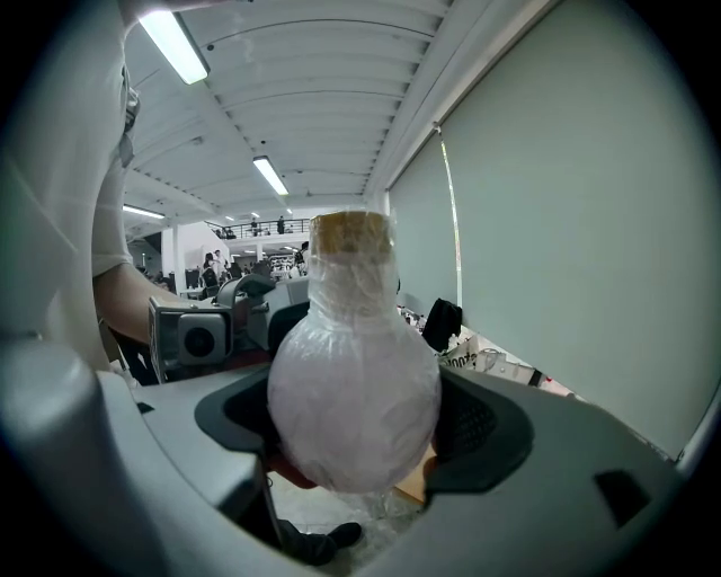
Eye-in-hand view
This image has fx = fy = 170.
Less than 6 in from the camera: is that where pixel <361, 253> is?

Yes.

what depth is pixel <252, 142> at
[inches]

Approx. 67 in.

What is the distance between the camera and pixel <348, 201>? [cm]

Approx. 411 cm.

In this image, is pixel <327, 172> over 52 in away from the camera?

Yes.

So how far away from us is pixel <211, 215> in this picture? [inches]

Approx. 143 in.

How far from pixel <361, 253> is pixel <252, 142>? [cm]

Approx. 294 cm.

